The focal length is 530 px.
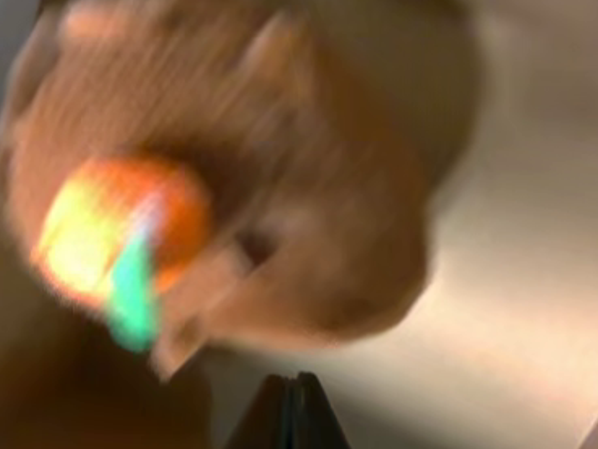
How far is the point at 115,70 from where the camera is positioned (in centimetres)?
9.0

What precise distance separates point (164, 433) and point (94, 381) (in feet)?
0.116

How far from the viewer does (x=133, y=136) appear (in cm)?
9.0

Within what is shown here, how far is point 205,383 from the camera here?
205 millimetres

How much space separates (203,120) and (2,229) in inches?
2.61

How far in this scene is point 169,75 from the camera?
3.54 inches

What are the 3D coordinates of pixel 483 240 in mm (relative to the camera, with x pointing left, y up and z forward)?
(-63, -6, 182)

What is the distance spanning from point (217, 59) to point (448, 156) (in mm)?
110

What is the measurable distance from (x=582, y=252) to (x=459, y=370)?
0.192 ft

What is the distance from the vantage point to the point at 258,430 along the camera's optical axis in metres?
0.074

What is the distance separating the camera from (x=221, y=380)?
0.204 m

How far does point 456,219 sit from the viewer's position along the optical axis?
0.183 metres

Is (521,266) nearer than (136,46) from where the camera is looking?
No

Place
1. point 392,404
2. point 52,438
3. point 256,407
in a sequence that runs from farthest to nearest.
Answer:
point 392,404 > point 52,438 > point 256,407

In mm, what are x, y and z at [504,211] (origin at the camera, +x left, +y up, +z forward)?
(-70, 4, 180)

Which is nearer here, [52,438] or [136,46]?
[136,46]

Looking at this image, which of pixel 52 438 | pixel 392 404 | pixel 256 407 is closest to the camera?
pixel 256 407

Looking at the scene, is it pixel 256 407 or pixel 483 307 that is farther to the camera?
pixel 483 307

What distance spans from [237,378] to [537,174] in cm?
13.1

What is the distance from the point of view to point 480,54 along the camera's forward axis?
0.173 m

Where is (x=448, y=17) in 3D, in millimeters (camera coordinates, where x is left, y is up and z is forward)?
(-49, 68, 173)

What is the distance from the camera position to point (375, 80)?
179mm
